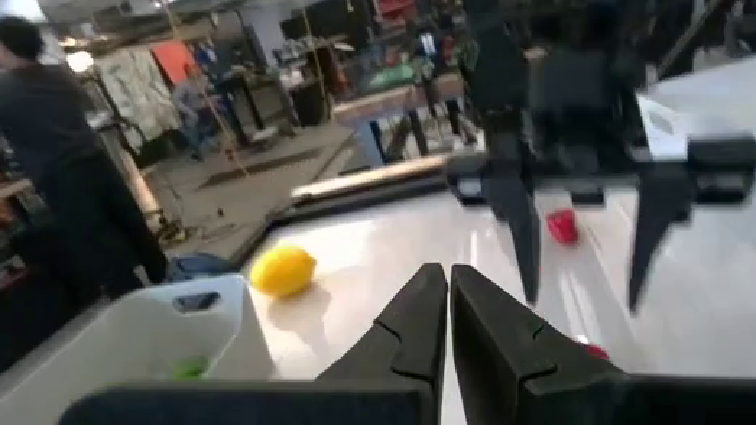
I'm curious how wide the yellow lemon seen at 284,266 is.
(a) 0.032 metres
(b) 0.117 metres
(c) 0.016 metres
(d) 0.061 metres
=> d
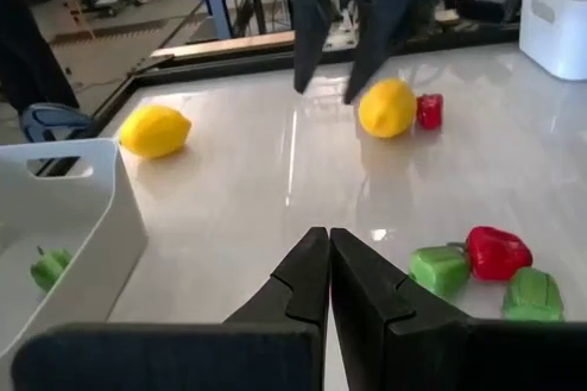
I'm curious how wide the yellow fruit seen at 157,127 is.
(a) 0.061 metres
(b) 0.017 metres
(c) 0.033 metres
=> a
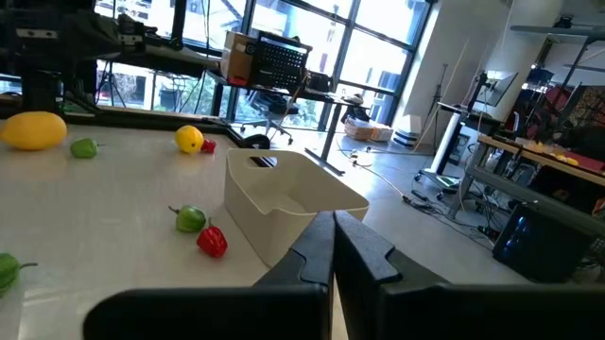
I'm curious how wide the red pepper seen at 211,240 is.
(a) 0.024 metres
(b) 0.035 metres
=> b
